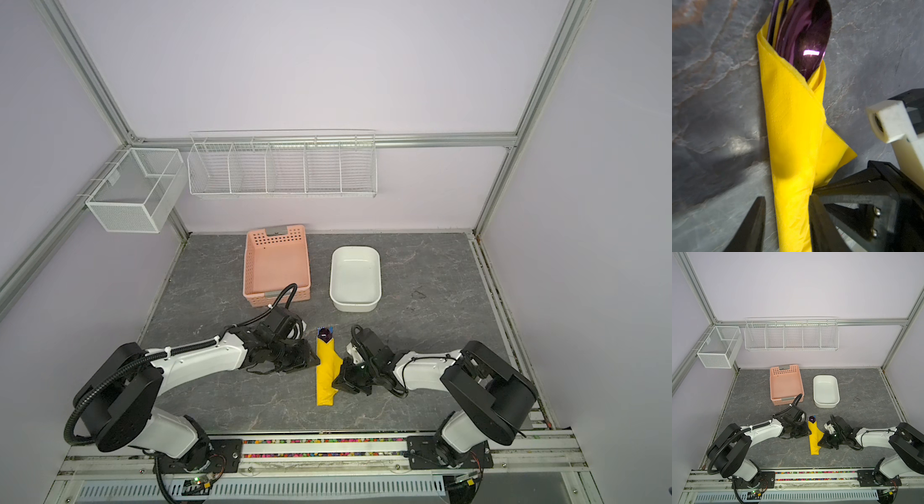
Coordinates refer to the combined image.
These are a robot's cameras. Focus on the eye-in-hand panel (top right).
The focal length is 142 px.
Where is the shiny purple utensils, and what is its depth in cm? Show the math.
Location: (805, 39)
Edges: (778, 29), (827, 43)
Size in pixels = sqrt((827 - 778)^2 + (43 - 29)^2) = 51 px
Actual size ≈ 3.3 cm
Depth = focal length * actual size / size in pixels = 142 * 3.3 / 51 = 9.2 cm
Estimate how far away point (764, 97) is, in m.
0.091
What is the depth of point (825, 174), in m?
0.149
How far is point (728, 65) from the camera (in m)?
0.081
